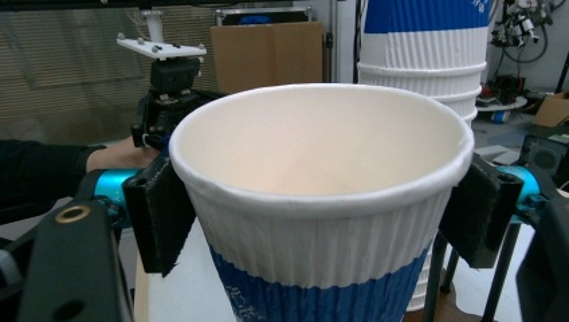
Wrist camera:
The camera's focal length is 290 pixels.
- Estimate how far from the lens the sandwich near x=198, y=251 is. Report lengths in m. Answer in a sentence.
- I can't see the sandwich here.
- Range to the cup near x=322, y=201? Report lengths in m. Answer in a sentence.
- Measured from the camera, the cup near x=322, y=201 is 0.05 m away.
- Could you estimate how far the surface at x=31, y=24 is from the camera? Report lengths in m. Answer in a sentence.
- Looking through the camera, the surface at x=31, y=24 is about 1.89 m away.
